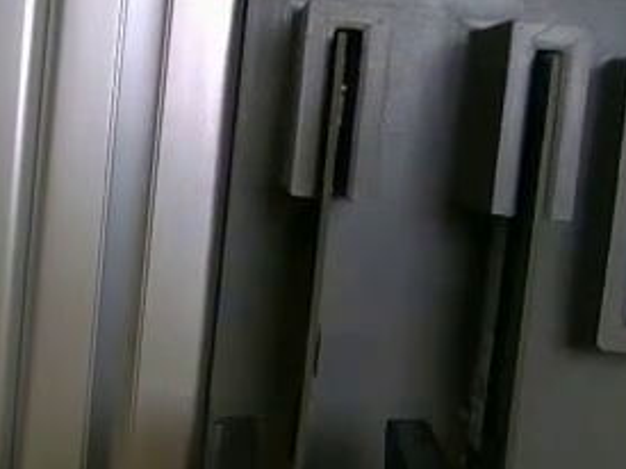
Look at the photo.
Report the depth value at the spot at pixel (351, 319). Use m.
0.19 meters
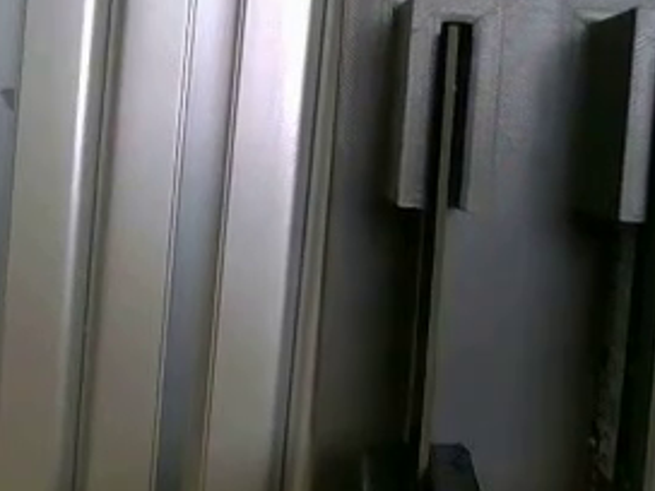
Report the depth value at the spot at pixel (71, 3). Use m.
0.17 meters
